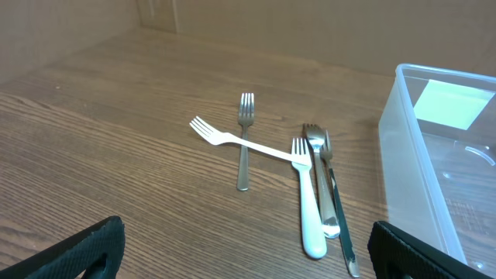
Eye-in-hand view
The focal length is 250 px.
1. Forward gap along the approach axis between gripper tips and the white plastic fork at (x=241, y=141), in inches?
9.2in
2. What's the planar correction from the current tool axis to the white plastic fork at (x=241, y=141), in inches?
0.4in left, 3.1in down
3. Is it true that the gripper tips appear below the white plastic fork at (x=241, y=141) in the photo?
yes
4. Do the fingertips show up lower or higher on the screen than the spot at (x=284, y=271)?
higher
